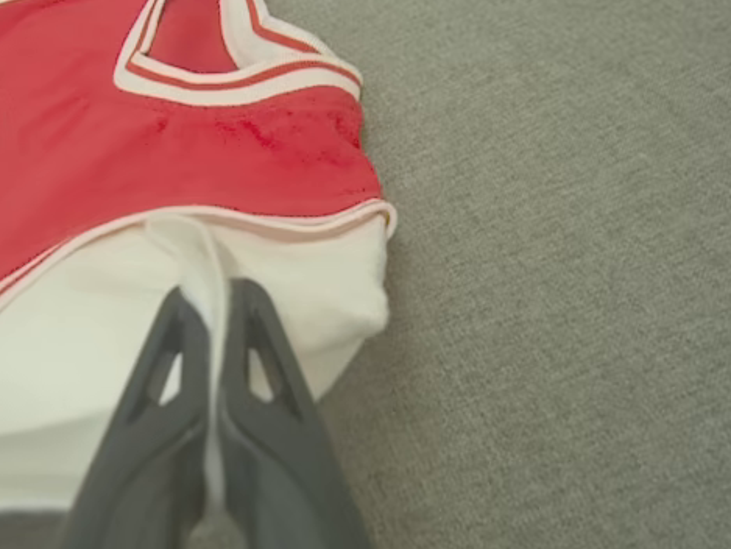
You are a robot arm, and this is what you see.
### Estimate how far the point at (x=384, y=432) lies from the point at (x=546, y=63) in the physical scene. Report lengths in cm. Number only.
13.4

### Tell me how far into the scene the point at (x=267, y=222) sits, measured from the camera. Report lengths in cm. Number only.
19.3

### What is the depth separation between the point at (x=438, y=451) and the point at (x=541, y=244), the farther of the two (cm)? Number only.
2.9

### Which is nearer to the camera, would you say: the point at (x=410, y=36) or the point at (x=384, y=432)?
point at (x=384, y=432)

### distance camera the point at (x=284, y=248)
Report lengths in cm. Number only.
19.0

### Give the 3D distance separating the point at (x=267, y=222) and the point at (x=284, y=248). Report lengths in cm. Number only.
0.9

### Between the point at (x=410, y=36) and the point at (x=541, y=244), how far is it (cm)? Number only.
11.1

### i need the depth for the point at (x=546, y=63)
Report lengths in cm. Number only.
24.8

